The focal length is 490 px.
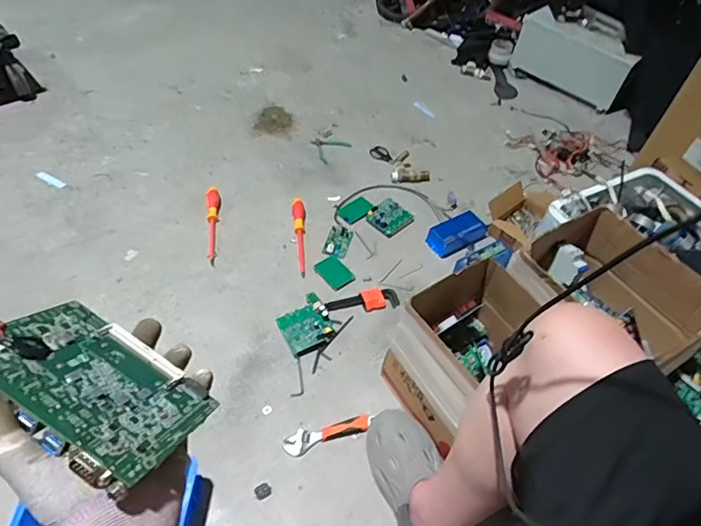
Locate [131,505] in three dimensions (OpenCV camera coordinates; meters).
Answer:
(-0.134, 0.149, 0.305)

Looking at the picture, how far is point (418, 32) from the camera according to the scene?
6.076ft

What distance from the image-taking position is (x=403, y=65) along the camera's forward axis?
1.70 m

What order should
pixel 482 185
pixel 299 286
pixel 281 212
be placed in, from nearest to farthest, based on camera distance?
pixel 299 286
pixel 281 212
pixel 482 185

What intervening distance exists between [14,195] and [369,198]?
90.9 cm

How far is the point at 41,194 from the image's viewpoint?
1.29 metres

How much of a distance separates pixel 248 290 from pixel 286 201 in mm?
287

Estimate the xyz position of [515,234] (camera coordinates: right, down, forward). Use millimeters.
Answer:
(422, -73, 1229)

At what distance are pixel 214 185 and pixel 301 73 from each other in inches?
23.55

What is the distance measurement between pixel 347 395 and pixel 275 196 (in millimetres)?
588

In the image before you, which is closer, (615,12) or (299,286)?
(299,286)

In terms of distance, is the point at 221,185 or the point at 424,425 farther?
the point at 221,185

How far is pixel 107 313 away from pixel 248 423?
39.9 cm

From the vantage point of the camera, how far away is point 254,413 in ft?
3.17

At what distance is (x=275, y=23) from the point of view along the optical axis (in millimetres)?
1865

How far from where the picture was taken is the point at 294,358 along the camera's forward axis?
1.05 meters

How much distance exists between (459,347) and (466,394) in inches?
8.67

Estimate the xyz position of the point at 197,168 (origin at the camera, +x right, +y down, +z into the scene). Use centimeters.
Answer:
(-42.9, -26.6, 139.3)

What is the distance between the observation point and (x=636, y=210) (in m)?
1.17

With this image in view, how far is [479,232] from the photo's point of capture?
1.26m

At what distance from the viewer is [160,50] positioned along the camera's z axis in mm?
1744

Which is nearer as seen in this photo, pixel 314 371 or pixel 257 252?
pixel 314 371

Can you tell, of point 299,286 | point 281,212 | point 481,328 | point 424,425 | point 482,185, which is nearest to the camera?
point 424,425
